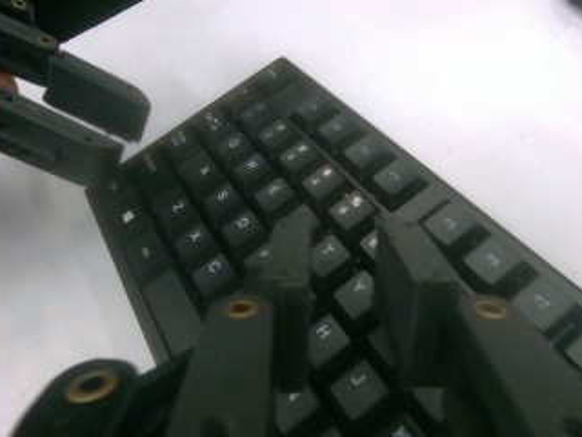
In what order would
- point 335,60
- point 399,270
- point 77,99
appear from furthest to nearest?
point 335,60, point 77,99, point 399,270

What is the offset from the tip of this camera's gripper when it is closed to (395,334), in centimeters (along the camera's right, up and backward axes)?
(0.9, -1.8, 2.7)

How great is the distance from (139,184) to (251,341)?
6.03 inches

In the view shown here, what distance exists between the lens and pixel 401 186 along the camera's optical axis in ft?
0.495

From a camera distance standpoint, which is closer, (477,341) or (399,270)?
(477,341)

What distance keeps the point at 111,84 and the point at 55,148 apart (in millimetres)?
44

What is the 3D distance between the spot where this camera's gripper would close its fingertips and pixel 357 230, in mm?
38

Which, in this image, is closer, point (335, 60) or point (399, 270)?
point (399, 270)

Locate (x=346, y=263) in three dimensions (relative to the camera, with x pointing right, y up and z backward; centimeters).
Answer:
(2.0, -1.6, -14.2)

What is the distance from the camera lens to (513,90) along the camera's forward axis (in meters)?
0.193

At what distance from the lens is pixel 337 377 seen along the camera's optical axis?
0.123 meters

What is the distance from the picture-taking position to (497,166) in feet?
0.564

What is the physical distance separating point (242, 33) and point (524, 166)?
0.202m

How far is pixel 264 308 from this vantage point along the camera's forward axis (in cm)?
7.1

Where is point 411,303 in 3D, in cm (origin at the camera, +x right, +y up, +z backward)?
(2.3, -1.6, -7.3)

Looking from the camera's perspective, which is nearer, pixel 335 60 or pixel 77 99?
pixel 77 99

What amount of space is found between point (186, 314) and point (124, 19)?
0.911 feet

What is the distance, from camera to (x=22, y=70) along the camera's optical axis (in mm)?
173

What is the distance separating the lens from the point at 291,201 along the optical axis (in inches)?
6.45

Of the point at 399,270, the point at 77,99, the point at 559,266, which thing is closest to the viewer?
the point at 399,270

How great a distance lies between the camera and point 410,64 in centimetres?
22.0

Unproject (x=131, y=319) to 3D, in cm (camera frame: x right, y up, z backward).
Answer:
(-6.9, -4.4, -17.6)

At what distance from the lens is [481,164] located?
0.572 ft

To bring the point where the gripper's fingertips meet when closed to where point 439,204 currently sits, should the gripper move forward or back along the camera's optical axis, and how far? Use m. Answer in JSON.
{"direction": "forward", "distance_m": 0.034}

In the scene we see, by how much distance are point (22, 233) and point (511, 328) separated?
24.1cm

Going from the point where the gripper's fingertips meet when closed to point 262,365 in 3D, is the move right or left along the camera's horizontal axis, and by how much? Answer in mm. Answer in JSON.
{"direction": "left", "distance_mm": 18}

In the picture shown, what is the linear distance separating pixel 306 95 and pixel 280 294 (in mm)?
146
